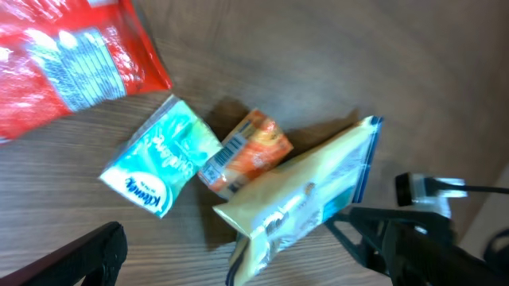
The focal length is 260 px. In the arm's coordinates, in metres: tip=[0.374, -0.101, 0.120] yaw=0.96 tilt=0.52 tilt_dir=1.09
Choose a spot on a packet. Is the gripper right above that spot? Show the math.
Packet: at (173, 143)
Spot straight below the gripper: (179, 142)
Gap right in the image ~ -0.004 m
Gap up in the image ~ 0.001 m
Image right, in the arm's axes = (cos(yaw), sin(yaw)) = (cos(0.96), sin(0.96)) = (0.574, 0.819)
Image up, in the arm's axes = (-sin(yaw), cos(yaw)) = (-0.819, 0.574)
Move = gap right * image right + gap up * image up = -0.004 * (0.574, 0.819) + 0.001 * (-0.819, 0.574) = (-0.003, -0.003) m
New position = tip + move = (0.374, -0.101) + (-0.003, -0.003) = (0.371, -0.104) m
Length of the move = sqrt((-0.003)**2 + (-0.003)**2) = 0.004 m
Lined up (within 0.02 m)? 0.004 < 0.02, so yes
